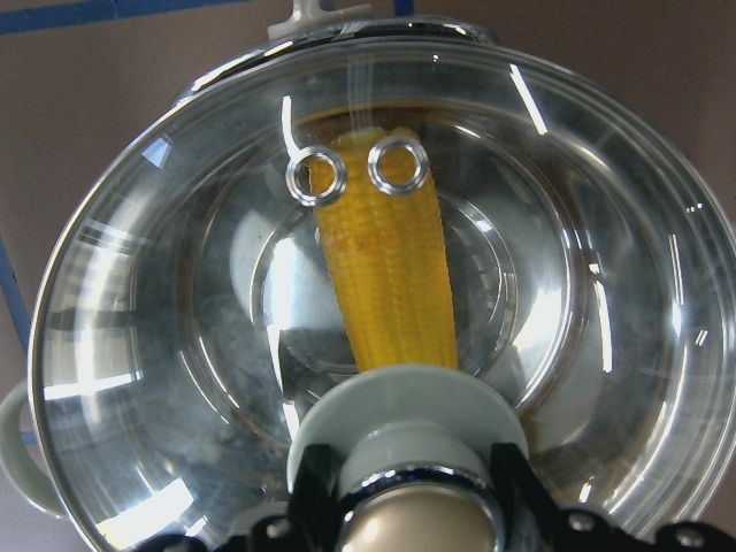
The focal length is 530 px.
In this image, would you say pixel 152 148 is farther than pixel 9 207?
No

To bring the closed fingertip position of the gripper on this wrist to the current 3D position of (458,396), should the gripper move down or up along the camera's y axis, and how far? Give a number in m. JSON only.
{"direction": "up", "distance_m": 0.026}

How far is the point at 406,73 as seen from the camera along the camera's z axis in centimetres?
16.6

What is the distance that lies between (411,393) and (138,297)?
0.348 ft

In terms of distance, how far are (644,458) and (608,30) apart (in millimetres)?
208

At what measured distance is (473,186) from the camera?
0.788 ft

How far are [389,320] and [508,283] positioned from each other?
0.08 m

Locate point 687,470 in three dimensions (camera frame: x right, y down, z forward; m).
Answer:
(0.119, 0.076, 0.202)

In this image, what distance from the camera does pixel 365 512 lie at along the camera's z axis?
0.412ft

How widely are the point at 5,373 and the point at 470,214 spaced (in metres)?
0.30

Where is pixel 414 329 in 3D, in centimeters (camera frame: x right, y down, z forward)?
(1.6, 2.4, 22.0)

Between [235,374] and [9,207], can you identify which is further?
[9,207]

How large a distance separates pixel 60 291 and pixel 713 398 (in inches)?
8.96

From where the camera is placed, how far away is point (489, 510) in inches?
5.07

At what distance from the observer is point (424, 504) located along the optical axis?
12.5cm

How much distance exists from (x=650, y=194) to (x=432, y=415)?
107mm

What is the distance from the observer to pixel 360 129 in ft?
0.62

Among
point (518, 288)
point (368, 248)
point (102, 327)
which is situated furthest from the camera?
point (518, 288)

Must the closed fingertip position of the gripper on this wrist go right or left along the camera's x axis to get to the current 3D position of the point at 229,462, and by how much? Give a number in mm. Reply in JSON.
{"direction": "left", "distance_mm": 74}

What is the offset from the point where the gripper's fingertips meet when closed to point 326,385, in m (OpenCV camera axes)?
(-0.036, -0.002, 0.113)

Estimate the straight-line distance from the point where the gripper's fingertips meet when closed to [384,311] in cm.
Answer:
7.2

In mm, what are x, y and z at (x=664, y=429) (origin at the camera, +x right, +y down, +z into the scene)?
(114, 62, 209)

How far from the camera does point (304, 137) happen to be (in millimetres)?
179

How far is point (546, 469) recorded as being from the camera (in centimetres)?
24.5

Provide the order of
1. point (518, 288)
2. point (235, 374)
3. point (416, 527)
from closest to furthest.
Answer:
point (416, 527) < point (235, 374) < point (518, 288)

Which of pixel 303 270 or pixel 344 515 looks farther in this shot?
pixel 303 270

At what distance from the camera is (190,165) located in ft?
0.53
